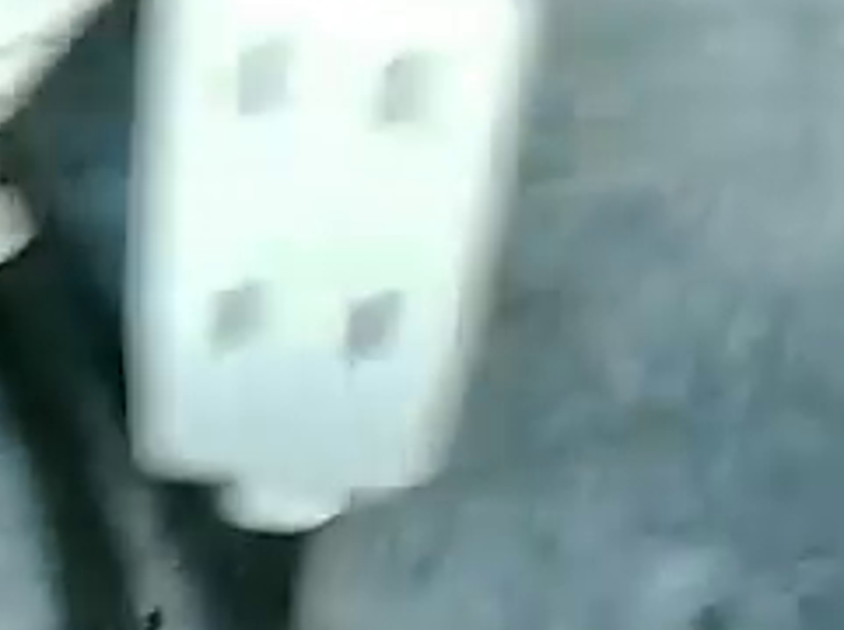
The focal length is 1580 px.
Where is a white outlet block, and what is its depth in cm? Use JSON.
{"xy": [334, 71], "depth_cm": 15.9}
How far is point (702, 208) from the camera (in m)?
0.16
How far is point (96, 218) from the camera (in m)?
0.17
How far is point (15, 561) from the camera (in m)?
0.19
